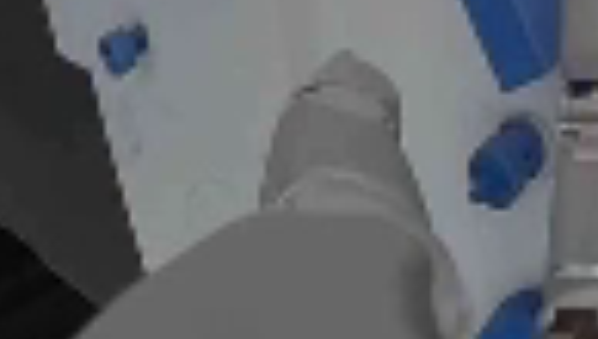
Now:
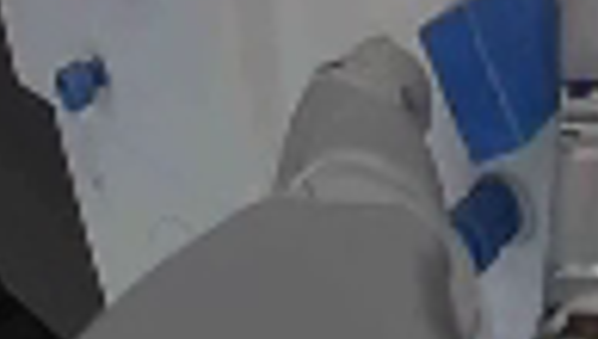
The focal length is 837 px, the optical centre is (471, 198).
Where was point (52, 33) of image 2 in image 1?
[95, 3]
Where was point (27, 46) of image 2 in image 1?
[69, 18]
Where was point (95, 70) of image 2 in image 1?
[137, 36]
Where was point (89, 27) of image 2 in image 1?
out of view
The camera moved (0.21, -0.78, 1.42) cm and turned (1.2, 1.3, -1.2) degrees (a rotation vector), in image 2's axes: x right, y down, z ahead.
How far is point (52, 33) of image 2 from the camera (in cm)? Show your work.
Match in image 1: (95, 3)
Lens distortion: too large to triangulate
Depth by eye ≈ 25.9 cm
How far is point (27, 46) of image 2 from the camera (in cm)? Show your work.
Match in image 1: (69, 18)
Lens distortion: too large to triangulate
Depth by eye ≈ 27.3 cm
